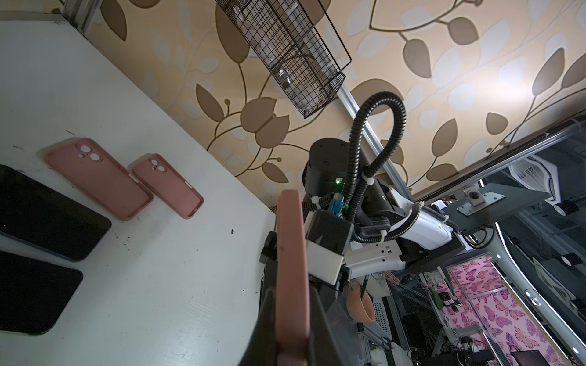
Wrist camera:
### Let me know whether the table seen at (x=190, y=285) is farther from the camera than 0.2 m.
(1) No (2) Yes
2

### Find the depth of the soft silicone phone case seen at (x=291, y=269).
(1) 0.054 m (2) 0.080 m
2

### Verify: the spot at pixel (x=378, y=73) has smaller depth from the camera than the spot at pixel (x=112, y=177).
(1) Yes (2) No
2

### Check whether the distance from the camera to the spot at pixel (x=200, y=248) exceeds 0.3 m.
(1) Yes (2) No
1

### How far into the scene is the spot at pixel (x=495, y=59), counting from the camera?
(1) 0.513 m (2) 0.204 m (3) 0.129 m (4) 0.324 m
1

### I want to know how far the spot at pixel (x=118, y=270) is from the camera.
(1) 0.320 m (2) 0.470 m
1

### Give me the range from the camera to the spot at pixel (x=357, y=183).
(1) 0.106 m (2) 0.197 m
2

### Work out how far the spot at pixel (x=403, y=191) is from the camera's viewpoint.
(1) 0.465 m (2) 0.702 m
2

